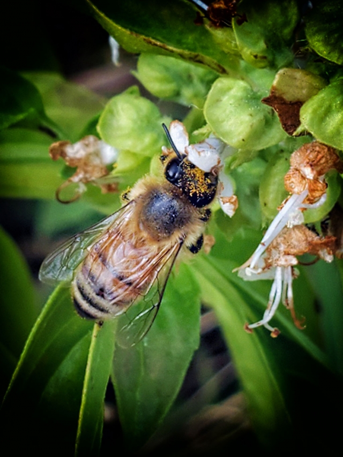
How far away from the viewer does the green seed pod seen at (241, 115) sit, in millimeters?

55

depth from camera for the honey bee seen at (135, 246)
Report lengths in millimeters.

62

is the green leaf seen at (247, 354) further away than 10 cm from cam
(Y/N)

N

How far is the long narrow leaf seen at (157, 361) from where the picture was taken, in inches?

2.7

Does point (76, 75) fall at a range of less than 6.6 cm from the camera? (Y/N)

N

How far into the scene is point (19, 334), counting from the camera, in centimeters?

8.1

